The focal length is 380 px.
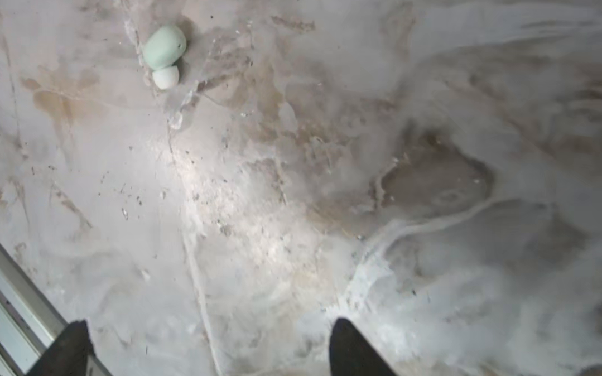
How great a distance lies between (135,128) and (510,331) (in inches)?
6.67

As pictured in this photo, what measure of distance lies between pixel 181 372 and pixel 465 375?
0.124 meters

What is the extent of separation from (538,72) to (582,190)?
0.038 meters

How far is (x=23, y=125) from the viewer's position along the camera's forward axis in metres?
0.188

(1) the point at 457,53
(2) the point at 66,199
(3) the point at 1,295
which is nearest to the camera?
(1) the point at 457,53

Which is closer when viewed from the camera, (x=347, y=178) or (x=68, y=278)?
(x=347, y=178)

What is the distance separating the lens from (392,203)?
0.523ft

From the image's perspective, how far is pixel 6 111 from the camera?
188 mm

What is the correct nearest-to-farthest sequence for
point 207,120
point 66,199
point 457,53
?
point 457,53
point 207,120
point 66,199

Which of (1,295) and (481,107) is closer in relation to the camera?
(481,107)

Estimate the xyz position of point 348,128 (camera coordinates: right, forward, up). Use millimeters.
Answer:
(18, 156, 23)

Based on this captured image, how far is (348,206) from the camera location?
6.41 inches

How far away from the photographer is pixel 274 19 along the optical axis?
0.498 feet

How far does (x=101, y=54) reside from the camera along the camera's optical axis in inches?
6.67

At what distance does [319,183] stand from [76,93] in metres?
0.135

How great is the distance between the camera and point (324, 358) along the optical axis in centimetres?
17.8

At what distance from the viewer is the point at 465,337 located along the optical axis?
0.542 feet

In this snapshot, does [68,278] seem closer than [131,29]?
No

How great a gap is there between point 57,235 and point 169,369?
9.3cm

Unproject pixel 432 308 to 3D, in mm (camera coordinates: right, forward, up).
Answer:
(46, 165, -41)

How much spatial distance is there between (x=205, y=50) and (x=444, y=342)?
14.5 centimetres

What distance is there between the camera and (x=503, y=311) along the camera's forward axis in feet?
0.527

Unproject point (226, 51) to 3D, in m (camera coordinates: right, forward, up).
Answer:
(-0.033, 0.158, 0.057)
